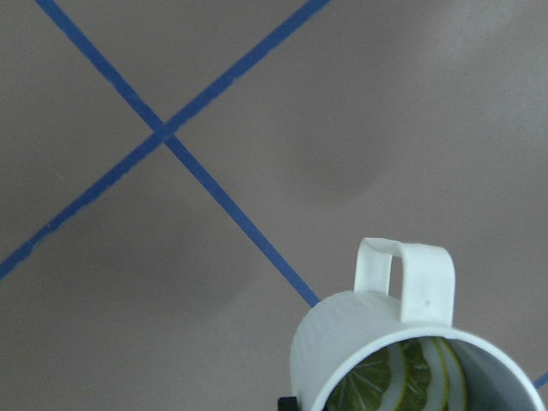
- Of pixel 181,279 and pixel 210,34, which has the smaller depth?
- That's pixel 210,34.
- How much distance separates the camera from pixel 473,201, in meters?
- Roughly 0.343 meters.
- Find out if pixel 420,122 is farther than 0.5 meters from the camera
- no
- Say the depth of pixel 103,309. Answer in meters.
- Maybe 0.341 meters.
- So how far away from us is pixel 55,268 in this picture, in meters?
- Maybe 0.329 meters.
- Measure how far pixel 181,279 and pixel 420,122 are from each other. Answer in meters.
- Best guess: 0.237 meters.
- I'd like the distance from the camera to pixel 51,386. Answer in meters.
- It's about 0.356 meters away.
